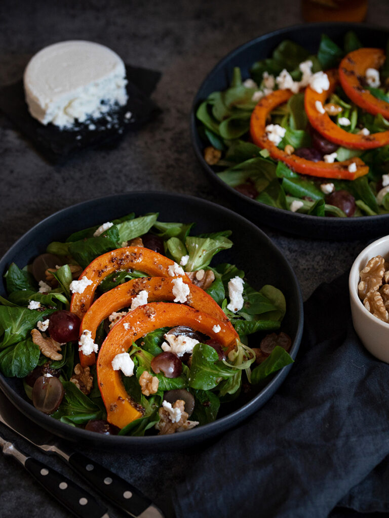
Operator: please estimate depth for the crumbled goat cheese at pixel <179, 344>
[mm]
Robot: Approximately 584 mm.
Operator: When you look at this picture and think about how far things are from the camera, which would you say is nearer, the round goat cheese wheel at pixel <74, 83> or the red grape at pixel <64, 326>?
Robot: The red grape.
Operator: What distance is there between the red grape at pixel <64, 326> and the halved grape at pixel <47, 394> (mm)?
Robot: Approximately 48 mm.
Operator: Please tell me the depth of the caramelized pumpkin wedge at pixel <153, 296> as seen from the camera. [mm]
Robot: Approximately 612 mm.
Operator: Which is farther out, the halved grape at pixel <47, 394> or the point at <86, 20>?
Robot: The point at <86, 20>.
